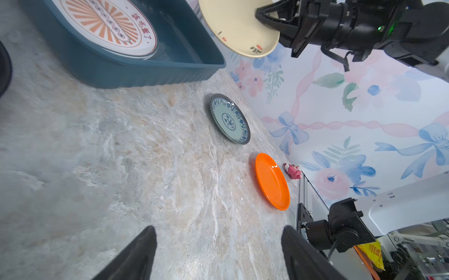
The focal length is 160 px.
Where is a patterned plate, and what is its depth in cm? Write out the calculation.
Location: (229, 119)
Edge pixels: (213, 95), (246, 143)
Size in the image = √((246 − 213)² + (143 − 95)²) = 58 px
Actual size ≈ 14.9 cm
Depth = focal length × actual size / size in the image = 160 × 14.9 / 58 = 41.1 cm
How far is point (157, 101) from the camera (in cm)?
28.6
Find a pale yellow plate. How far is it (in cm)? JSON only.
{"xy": [244, 34], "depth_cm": 26.7}
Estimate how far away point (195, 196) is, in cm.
25.0
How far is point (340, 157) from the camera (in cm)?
60.0
